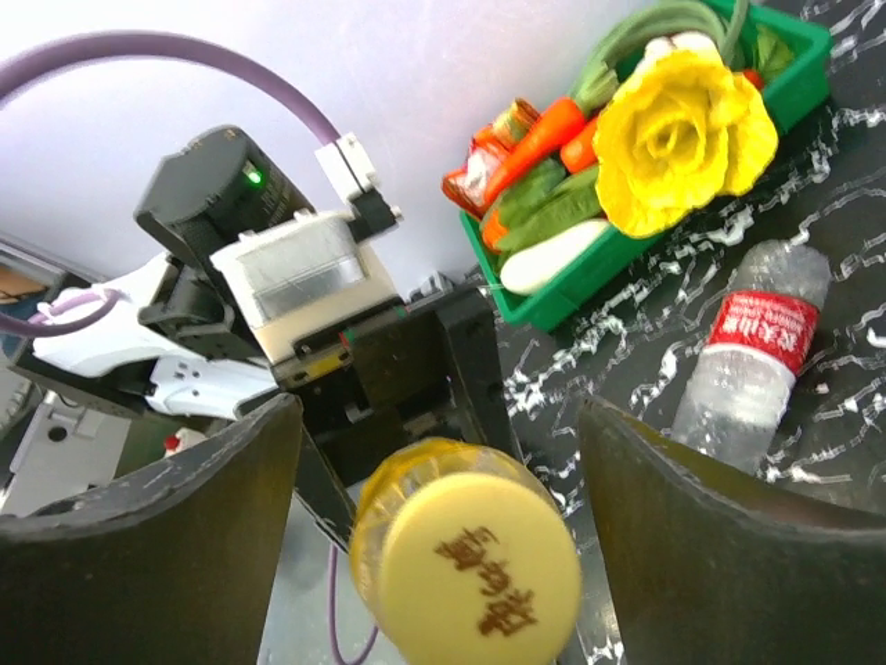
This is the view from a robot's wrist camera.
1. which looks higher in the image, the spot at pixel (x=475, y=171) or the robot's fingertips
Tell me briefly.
In the image, the spot at pixel (x=475, y=171) appears higher than the robot's fingertips.
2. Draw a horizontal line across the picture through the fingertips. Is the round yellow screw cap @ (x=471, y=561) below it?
Yes.
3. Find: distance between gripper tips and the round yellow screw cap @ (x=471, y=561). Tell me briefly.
The round yellow screw cap @ (x=471, y=561) lies roughly 0.074m from the fingertips.
